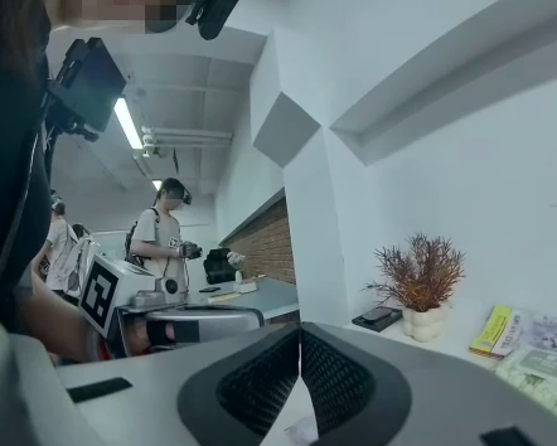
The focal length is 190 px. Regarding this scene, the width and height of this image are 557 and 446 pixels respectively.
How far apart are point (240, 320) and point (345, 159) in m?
0.698

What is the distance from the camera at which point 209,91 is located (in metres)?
2.269

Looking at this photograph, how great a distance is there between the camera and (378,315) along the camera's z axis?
506 mm

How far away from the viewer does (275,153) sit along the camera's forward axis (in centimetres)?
98.2

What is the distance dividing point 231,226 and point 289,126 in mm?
2584

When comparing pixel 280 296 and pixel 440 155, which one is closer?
pixel 440 155

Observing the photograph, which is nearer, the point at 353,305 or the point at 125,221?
the point at 353,305

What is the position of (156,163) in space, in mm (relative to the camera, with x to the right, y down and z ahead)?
(-2439, -1204, 3491)

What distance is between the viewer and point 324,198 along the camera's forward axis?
69.5cm

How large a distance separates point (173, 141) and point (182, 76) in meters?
1.144

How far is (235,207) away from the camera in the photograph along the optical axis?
280.1 centimetres

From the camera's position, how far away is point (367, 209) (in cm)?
68.3

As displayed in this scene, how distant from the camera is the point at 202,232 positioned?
498.8 cm

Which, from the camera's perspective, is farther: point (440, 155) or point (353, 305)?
point (353, 305)

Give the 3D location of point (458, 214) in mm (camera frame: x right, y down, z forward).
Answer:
(501, -31, 403)

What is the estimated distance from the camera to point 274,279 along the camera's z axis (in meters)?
1.853

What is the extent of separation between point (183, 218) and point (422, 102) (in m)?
5.397

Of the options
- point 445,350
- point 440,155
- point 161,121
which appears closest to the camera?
point 445,350

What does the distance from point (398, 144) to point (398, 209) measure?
0.773ft

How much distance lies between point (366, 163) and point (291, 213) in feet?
1.428

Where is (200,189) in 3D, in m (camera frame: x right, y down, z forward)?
(-2.110, -0.914, 5.071)

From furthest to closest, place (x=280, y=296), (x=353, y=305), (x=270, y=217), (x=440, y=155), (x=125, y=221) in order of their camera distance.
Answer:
1. (x=125, y=221)
2. (x=270, y=217)
3. (x=280, y=296)
4. (x=353, y=305)
5. (x=440, y=155)

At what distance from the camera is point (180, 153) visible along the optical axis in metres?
3.438
